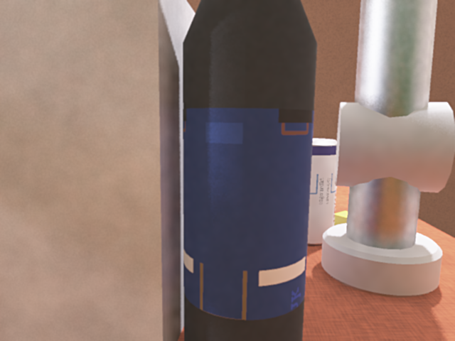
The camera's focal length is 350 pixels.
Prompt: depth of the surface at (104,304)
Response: 7.6 inches

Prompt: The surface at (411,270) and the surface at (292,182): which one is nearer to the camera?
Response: the surface at (292,182)

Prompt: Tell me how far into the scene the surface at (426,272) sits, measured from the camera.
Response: 11.2 inches

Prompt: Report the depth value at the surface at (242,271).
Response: 7.0 inches

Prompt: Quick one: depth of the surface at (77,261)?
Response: 7.5 inches

